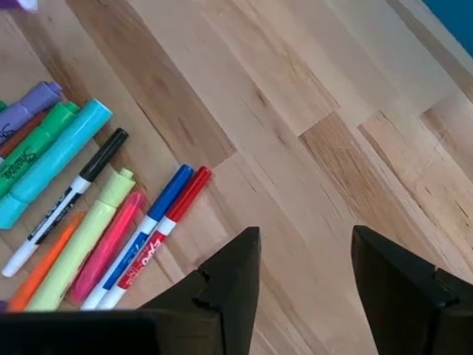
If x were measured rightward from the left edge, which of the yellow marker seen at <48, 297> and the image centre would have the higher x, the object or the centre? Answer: The centre.
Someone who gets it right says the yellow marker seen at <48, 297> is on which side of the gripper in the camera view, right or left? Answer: Left.
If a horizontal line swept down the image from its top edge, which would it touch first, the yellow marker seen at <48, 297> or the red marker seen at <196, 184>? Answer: The red marker.
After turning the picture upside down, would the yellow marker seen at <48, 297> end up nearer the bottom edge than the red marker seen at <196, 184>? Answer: No.
